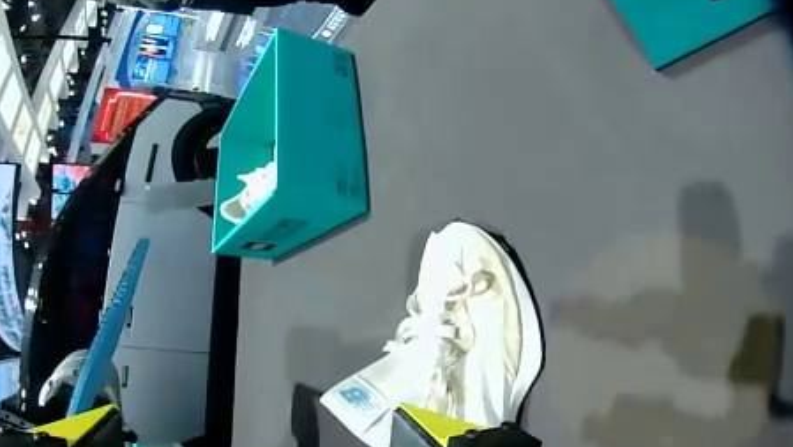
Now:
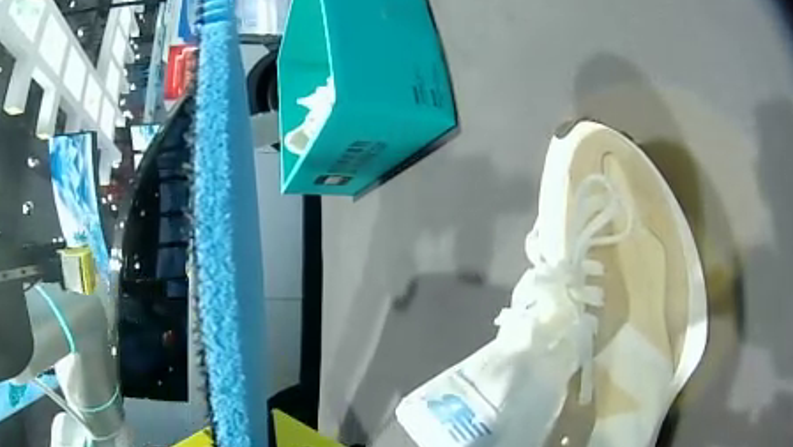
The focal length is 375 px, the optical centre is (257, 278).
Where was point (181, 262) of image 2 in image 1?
[91, 308]
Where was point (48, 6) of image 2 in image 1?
[1, 25]
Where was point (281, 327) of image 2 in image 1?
[186, 379]
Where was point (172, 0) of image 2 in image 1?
[116, 41]
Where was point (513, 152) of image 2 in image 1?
[408, 237]
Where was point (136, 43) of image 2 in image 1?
[73, 79]
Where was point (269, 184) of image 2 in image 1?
[188, 243]
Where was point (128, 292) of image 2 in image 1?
[39, 333]
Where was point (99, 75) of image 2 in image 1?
[33, 105]
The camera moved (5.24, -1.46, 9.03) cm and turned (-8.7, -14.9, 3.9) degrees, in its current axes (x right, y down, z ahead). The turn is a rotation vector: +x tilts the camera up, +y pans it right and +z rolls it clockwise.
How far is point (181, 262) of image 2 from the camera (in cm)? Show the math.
Same point in image 1: (91, 308)
Lens distortion: too large to triangulate
Depth by eye: about 271.4 cm
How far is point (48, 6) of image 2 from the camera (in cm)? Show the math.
Same point in image 1: (1, 25)
Lens distortion: too large to triangulate
Depth by eye: about 517.6 cm
